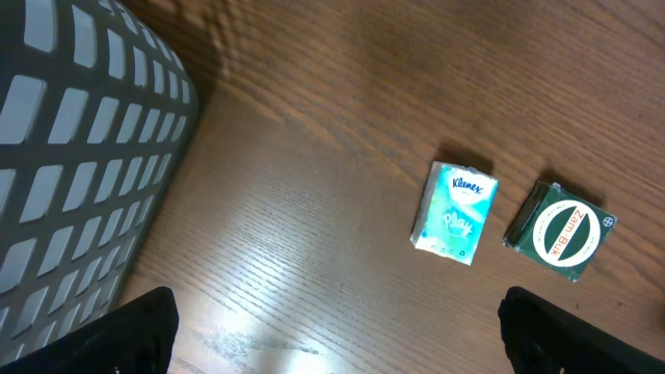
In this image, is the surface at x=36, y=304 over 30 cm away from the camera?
nope
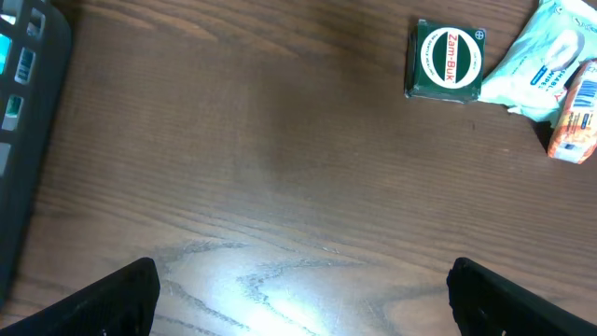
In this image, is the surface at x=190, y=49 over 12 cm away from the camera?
yep
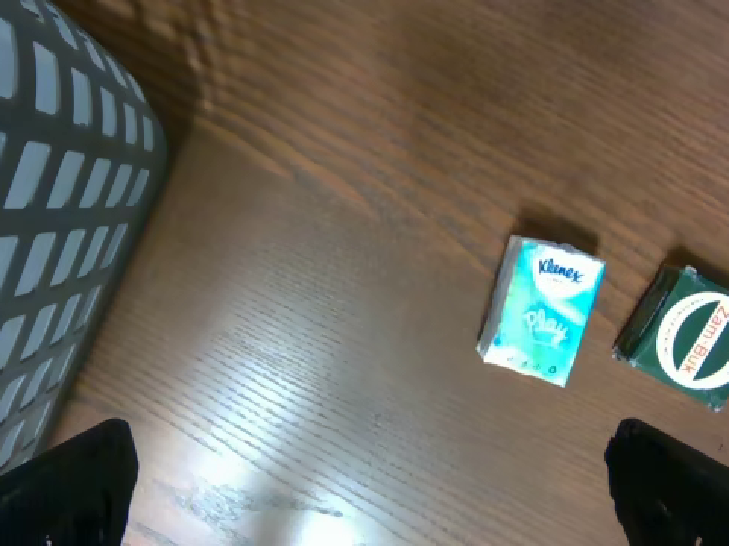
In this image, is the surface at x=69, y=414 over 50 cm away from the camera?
nope
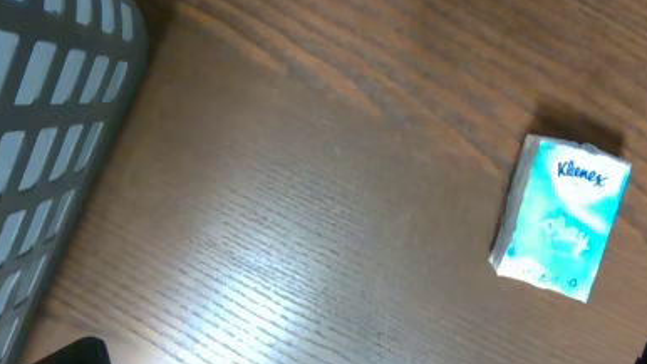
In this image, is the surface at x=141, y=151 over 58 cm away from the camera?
nope
